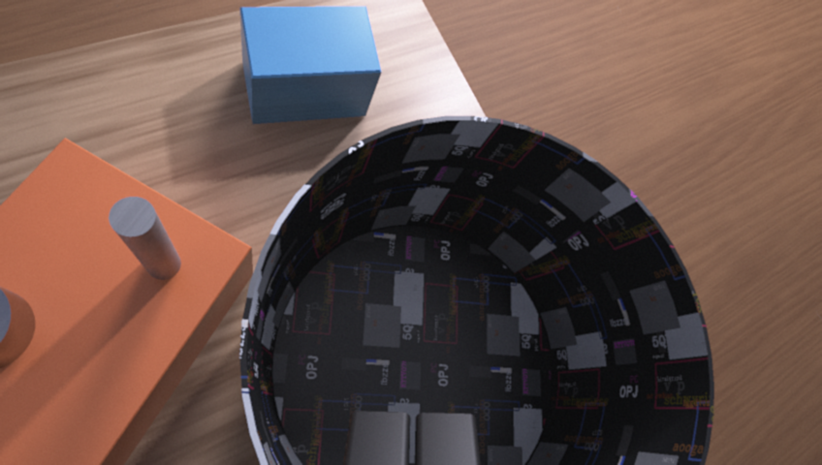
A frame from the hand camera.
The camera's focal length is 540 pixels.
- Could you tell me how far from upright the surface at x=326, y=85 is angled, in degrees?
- Roughly 0 degrees.
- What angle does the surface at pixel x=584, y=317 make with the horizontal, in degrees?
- Roughly 83 degrees.
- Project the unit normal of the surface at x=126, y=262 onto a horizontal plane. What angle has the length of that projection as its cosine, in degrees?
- Roughly 90 degrees.
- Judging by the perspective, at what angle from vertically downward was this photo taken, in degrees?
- Roughly 23 degrees.
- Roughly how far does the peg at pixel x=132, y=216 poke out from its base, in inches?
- Roughly 2.2 in.
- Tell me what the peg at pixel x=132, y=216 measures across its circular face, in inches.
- Roughly 0.5 in.
